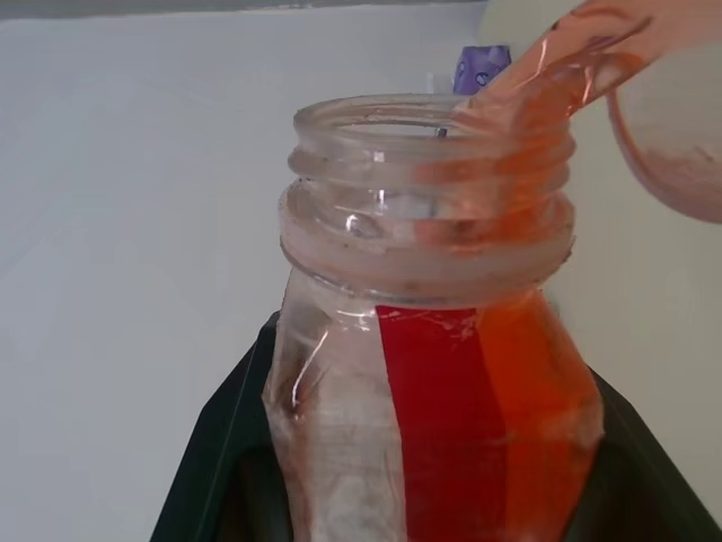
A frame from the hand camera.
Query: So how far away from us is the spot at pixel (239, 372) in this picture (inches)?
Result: 2.8
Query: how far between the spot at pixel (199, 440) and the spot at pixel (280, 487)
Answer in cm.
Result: 1.4
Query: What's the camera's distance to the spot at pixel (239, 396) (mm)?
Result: 69
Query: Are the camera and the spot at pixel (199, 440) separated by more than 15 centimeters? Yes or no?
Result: No.
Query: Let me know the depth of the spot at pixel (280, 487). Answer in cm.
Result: 6.2
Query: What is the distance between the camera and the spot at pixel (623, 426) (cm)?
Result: 7.1
